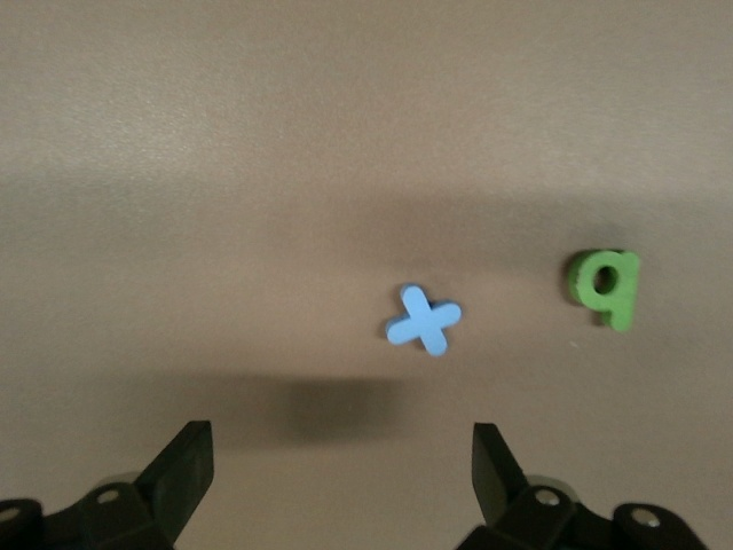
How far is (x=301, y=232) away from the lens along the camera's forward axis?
17.0 centimetres

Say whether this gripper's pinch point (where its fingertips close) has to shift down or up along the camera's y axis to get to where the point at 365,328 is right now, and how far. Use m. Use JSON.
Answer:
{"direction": "up", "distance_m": 0.043}

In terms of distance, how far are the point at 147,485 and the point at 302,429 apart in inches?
3.11

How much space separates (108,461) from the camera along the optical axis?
0.187 m

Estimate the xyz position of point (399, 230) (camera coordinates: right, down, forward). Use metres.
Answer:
(0.011, -0.019, 0.172)

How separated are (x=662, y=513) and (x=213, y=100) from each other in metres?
0.178

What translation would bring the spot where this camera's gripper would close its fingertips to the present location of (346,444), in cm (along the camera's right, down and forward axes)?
(0.0, 0.8, 2.5)

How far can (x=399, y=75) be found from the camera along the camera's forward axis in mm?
160

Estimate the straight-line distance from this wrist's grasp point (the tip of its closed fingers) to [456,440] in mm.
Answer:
55

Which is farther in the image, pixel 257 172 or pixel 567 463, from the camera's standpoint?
pixel 567 463

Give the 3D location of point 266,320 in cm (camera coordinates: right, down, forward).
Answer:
(-4.1, 1.6, 17.7)

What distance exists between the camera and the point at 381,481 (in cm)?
19.4

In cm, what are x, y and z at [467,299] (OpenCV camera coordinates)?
(3.9, 0.8, 17.9)

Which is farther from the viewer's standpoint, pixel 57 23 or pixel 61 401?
pixel 61 401

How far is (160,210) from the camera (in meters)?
0.166

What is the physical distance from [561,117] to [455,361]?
103 millimetres

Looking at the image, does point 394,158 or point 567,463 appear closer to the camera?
point 394,158

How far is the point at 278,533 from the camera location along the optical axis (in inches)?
7.78

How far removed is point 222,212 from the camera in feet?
0.549

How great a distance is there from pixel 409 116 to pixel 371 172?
0.025 m

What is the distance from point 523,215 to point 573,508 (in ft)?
0.348

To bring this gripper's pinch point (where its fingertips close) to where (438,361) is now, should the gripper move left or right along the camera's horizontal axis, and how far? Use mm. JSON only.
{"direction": "right", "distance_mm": 38}

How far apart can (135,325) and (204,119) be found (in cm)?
8.4

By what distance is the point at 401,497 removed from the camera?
0.196m

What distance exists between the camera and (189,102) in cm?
15.9
